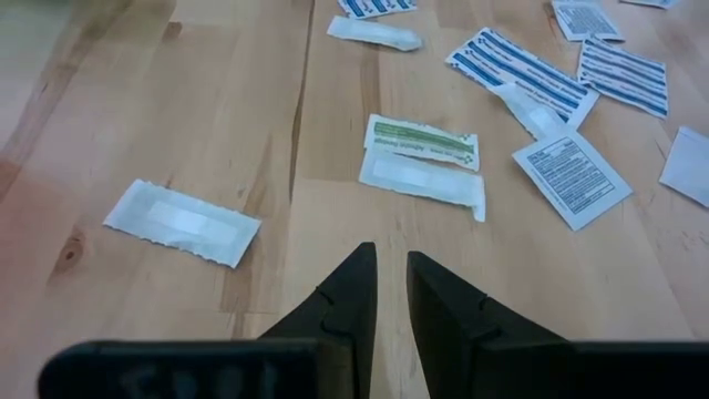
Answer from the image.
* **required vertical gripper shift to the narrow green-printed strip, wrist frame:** Up by 27 millimeters
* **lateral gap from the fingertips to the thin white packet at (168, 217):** Left by 90 millimeters
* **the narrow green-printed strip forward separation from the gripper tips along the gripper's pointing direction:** 98 millimeters
